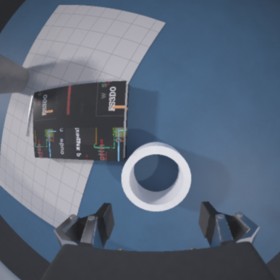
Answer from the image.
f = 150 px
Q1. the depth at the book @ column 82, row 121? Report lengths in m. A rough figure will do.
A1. 0.23 m

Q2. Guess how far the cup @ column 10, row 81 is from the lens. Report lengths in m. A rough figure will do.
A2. 0.21 m

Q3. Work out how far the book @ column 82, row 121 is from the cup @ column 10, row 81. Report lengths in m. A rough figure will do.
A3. 0.18 m

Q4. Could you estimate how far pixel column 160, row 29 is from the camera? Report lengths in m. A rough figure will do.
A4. 0.23 m

